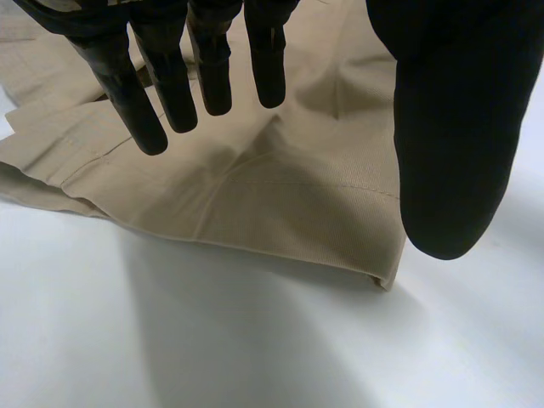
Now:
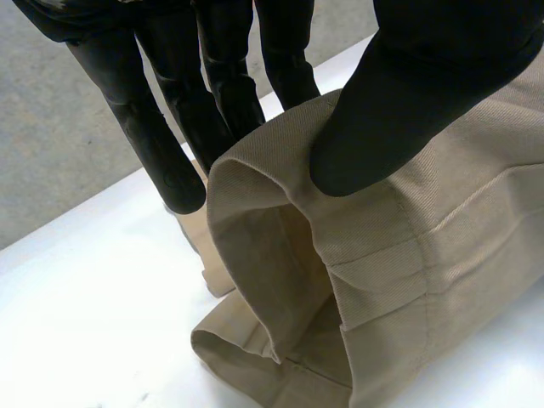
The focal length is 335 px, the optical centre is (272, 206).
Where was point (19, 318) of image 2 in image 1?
out of view
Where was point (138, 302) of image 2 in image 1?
out of view
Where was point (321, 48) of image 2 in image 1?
out of view
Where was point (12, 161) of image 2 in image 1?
out of view
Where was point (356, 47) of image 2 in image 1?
out of view
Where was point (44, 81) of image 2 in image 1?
out of view
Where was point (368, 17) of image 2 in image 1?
out of view
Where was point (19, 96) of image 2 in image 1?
out of view
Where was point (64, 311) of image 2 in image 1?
out of view
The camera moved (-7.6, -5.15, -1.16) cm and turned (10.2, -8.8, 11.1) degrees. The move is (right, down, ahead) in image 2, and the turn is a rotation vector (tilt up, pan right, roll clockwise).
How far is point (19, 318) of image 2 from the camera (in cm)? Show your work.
In image 1: out of view, so can't triangulate
Depth ~ 41.3 cm
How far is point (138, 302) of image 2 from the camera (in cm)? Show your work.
In image 1: out of view, so can't triangulate
Depth ~ 34.2 cm
